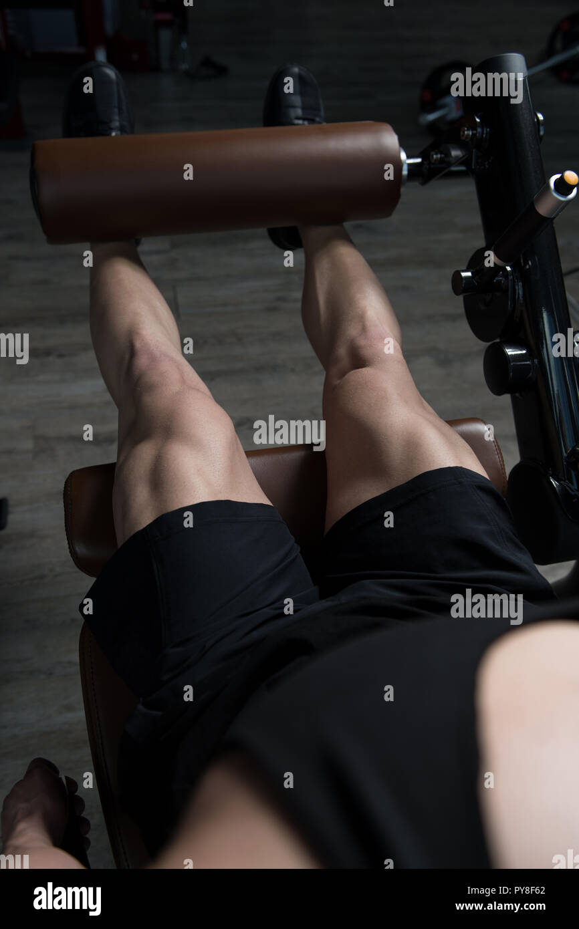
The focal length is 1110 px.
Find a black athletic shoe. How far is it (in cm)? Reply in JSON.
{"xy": [291, 114], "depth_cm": 140.4}
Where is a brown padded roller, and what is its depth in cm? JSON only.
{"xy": [217, 183], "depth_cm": 116.2}
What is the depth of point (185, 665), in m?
0.96
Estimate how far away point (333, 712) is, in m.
0.83
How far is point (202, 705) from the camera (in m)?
0.93
